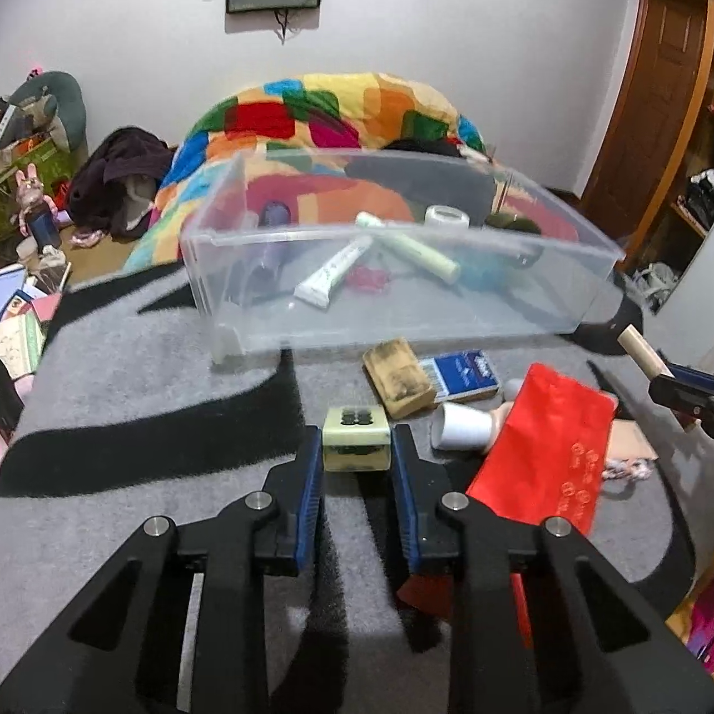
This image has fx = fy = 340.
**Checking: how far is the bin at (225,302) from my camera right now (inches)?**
6.0 inches

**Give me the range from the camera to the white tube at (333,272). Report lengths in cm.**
15.3 centimeters

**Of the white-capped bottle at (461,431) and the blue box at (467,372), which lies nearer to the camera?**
the white-capped bottle

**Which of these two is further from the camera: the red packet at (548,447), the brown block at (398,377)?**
the brown block

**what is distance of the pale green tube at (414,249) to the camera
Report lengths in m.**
0.150 meters

